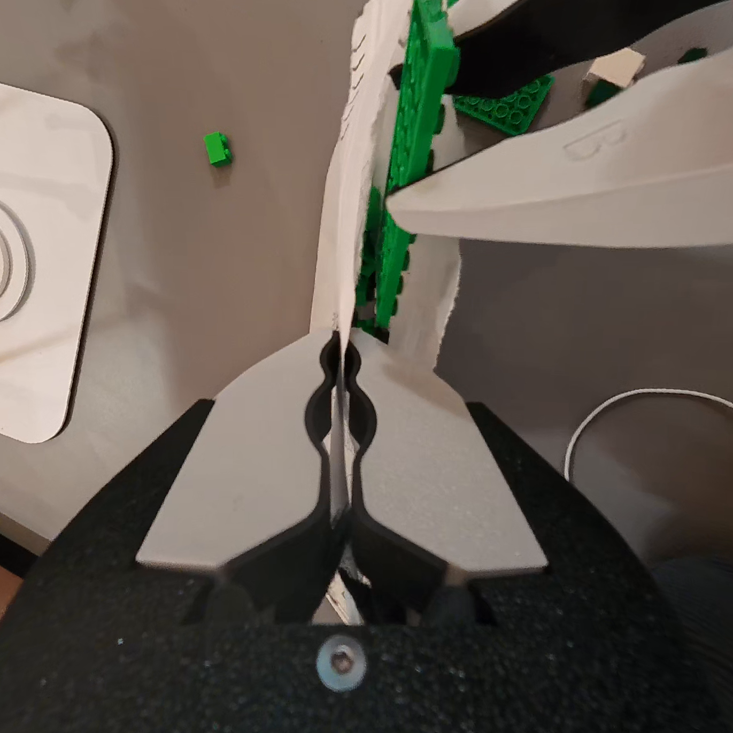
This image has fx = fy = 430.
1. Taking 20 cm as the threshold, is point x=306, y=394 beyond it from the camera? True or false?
false
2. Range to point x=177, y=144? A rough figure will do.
25 cm
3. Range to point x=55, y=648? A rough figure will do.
5 cm
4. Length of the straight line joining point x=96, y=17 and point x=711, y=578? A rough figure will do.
45 cm
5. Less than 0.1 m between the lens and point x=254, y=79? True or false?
false
